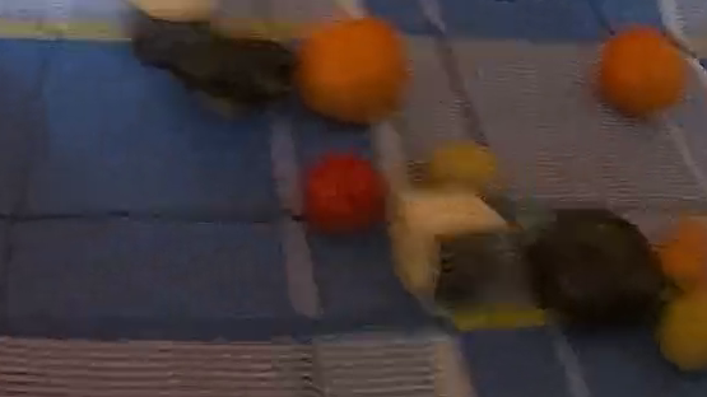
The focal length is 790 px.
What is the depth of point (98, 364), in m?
0.216
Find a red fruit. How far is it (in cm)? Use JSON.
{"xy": [344, 187], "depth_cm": 24.8}
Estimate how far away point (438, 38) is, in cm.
34.2
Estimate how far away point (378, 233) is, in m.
0.261
